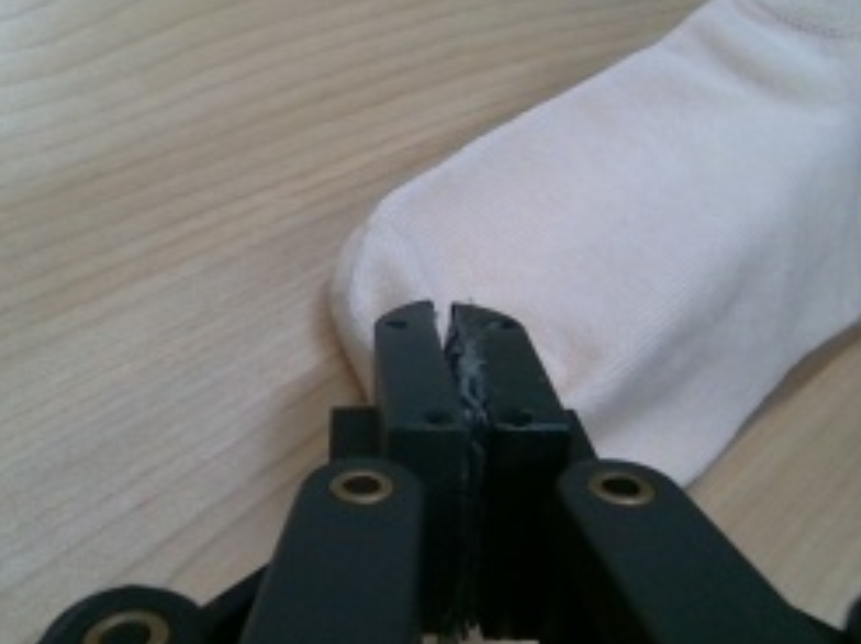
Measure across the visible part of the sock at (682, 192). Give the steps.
True size ≈ 8.2 cm
Edges: (607, 71), (790, 365)
Size in the image = √((790 − 607)² + (365 − 71)²) = 346 px
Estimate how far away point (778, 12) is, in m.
0.191
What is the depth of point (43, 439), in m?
0.123
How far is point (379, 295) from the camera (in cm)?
13.4
